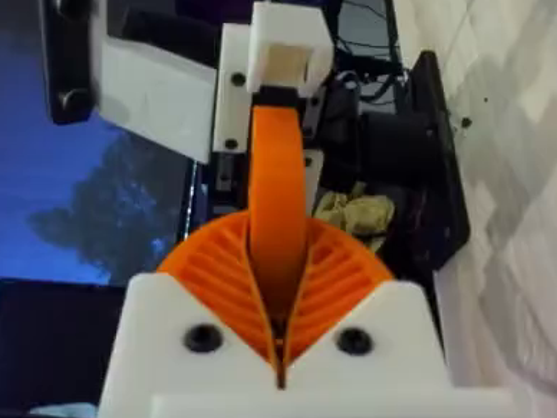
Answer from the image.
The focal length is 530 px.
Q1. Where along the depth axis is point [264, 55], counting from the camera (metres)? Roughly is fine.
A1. 0.22

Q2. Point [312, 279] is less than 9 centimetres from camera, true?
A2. no

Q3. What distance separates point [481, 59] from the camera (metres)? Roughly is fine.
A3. 0.40

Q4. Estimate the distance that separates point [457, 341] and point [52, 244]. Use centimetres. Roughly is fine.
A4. 245

